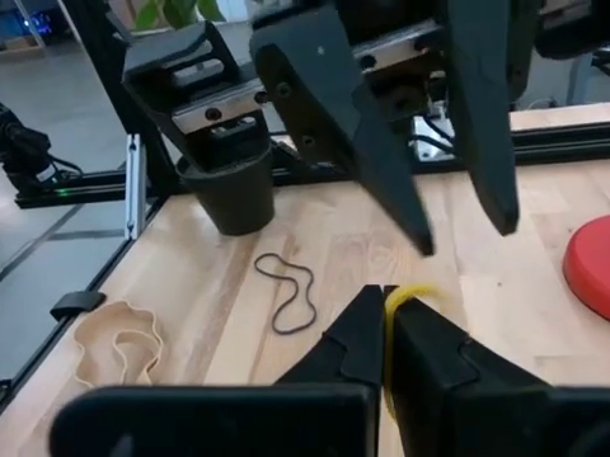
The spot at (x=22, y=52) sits 206.1 inches from the camera.
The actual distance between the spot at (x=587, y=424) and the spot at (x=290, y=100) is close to 4.9 inches.
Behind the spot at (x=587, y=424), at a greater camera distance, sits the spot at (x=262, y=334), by 14.5 inches.
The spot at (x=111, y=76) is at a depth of 22.5 inches.
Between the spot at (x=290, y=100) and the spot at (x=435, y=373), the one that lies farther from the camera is the spot at (x=290, y=100).
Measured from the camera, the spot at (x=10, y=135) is 26.0 inches away.
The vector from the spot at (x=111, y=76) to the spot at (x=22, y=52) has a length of 233.6 inches.
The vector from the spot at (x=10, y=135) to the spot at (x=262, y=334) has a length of 21.3 inches.
